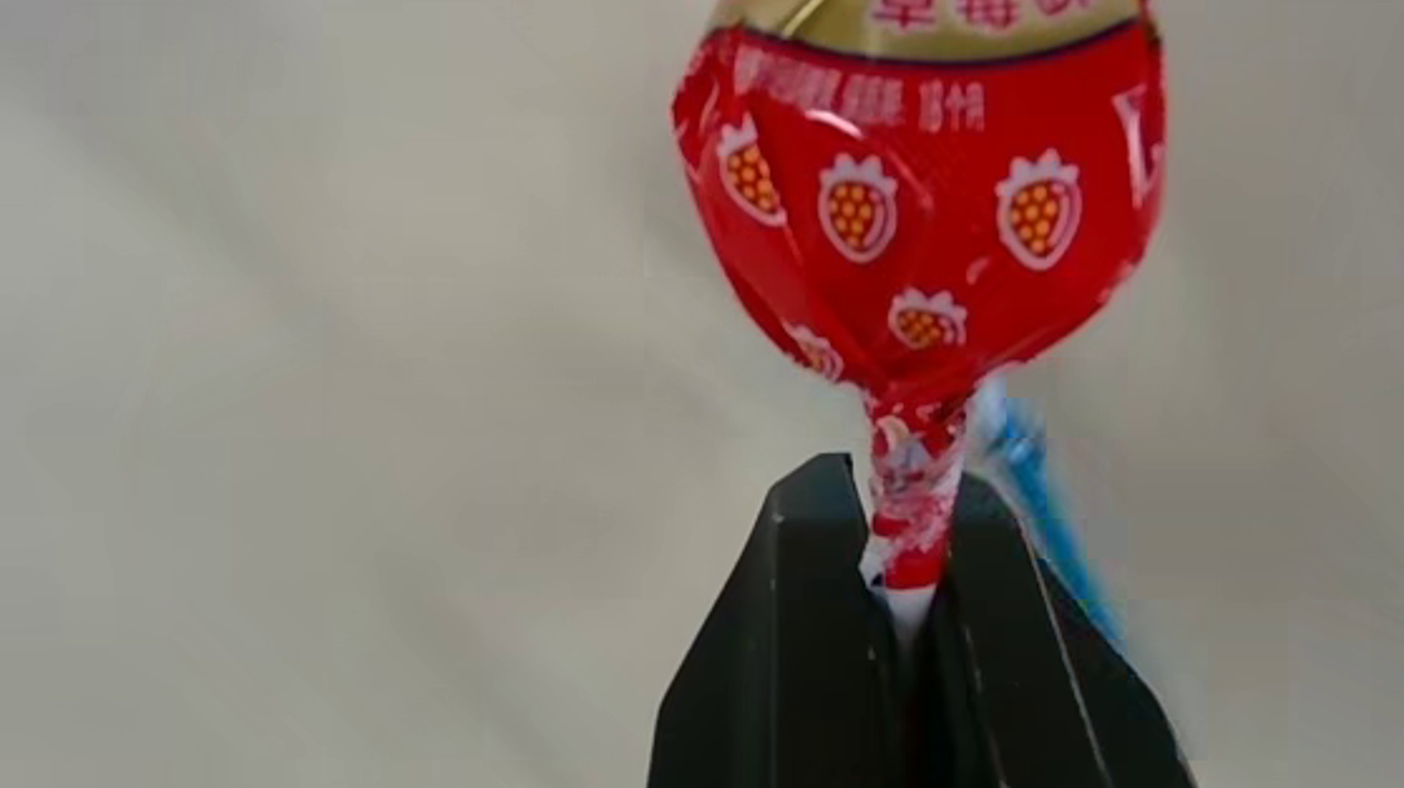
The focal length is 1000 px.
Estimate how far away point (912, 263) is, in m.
0.062
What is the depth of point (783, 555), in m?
0.072
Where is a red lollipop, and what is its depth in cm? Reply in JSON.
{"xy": [919, 106], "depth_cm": 6.0}
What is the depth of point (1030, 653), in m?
0.066
